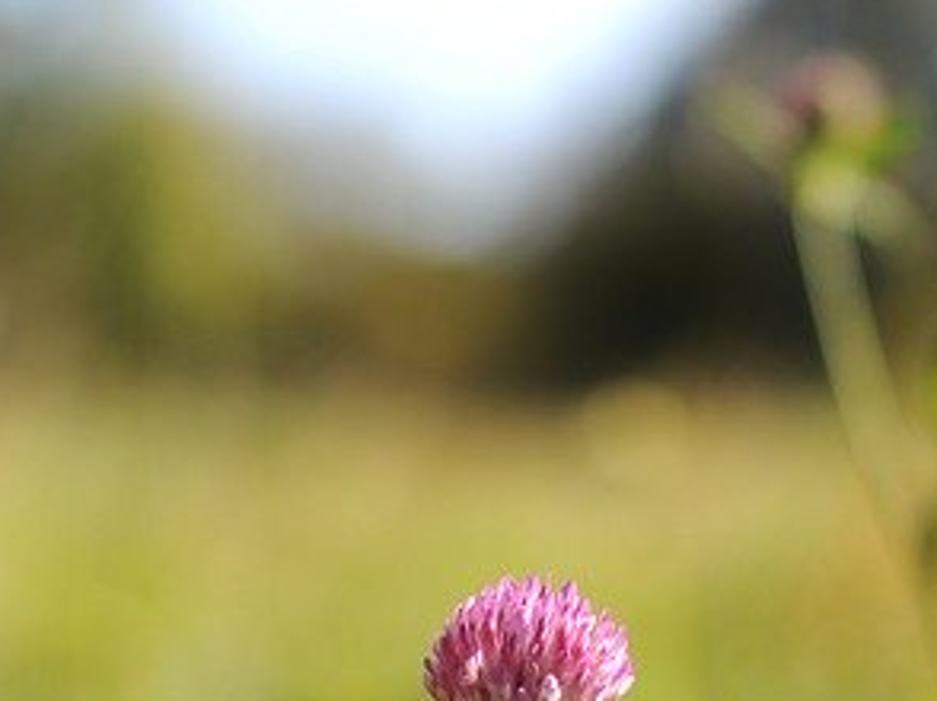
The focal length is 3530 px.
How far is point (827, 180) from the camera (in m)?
0.653
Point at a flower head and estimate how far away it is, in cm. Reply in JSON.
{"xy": [527, 661], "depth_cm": 39.9}
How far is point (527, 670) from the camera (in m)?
0.399
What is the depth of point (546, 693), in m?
0.399
